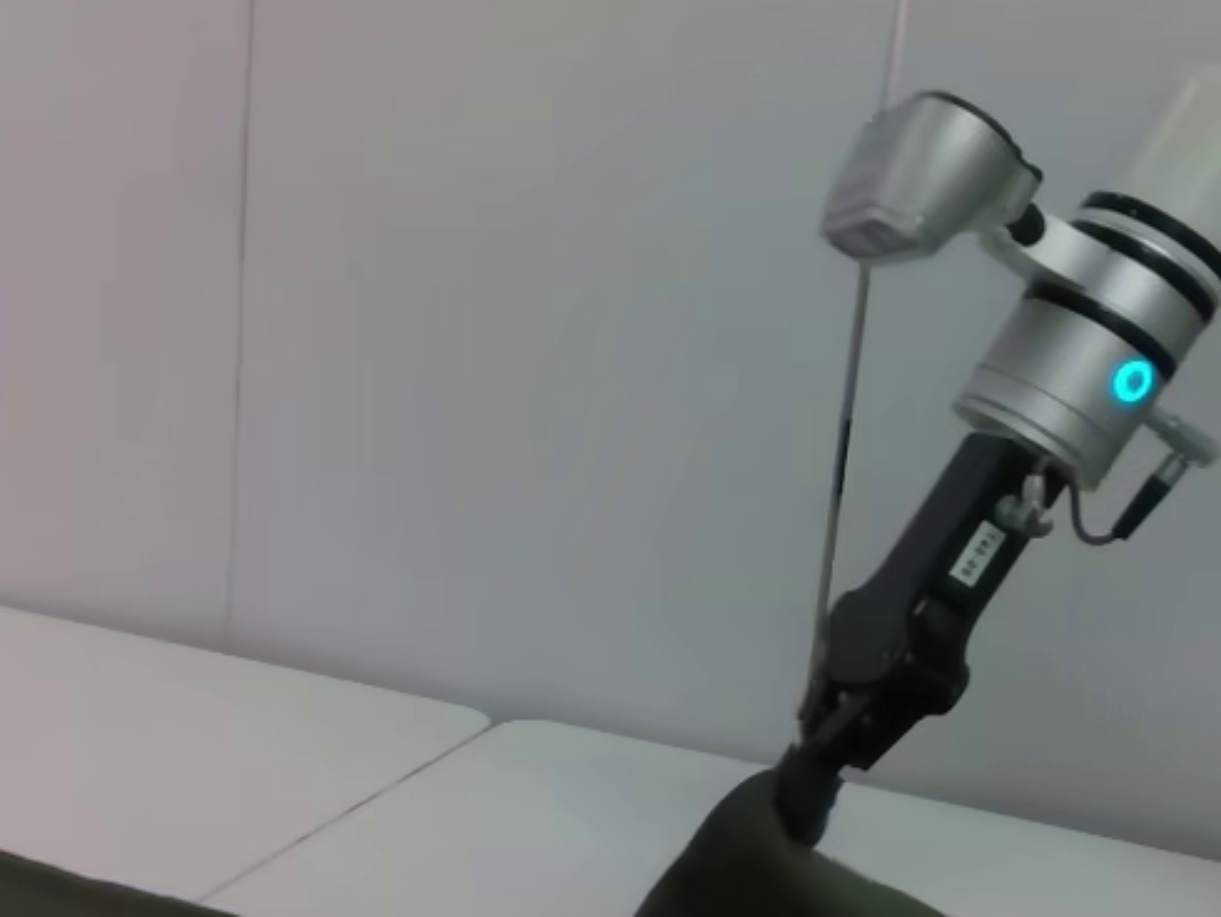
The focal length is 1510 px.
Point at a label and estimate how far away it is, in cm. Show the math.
Pixel: (988, 541)
Edges: (960, 582), (996, 528)
Size in pixels = sqrt((996 - 960)^2 + (582 - 528)^2) = 65 px
Actual size ≈ 2.2 cm
Distance from the camera = focal length * actual size / size in pixels = 1510 * 2.2 / 65 = 51.1 cm
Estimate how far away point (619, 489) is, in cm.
87.9
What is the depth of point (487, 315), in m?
0.883
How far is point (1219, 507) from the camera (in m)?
0.785
